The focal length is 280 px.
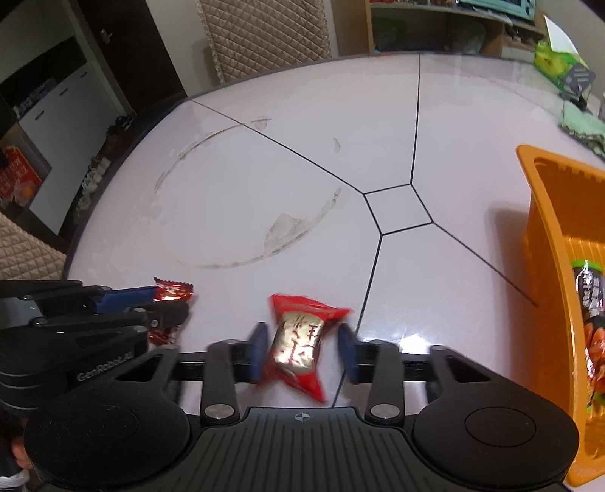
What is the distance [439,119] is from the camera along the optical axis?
276 millimetres

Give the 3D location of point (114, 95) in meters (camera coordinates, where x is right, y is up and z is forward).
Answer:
(-1.877, 1.652, 1.993)

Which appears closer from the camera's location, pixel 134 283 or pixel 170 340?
pixel 170 340

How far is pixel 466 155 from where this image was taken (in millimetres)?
240

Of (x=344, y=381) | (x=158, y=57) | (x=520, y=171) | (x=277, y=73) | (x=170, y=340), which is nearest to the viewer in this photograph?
(x=344, y=381)

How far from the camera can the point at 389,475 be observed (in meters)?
0.038

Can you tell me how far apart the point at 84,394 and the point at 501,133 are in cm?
40.7

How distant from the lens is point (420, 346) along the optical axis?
16.2 cm

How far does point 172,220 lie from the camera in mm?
259

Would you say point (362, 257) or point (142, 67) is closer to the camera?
point (362, 257)

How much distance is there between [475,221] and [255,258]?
0.599ft

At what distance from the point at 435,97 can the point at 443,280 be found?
27.7cm

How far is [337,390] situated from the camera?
0.520ft

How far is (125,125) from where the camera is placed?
82.72 inches

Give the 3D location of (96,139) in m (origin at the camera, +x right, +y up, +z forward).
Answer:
(-1.817, 1.076, 1.840)

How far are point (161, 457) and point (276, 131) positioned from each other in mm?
327

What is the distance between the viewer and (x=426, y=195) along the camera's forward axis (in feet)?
0.726

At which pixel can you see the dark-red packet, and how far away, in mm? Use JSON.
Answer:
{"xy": [172, 295], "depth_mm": 189}
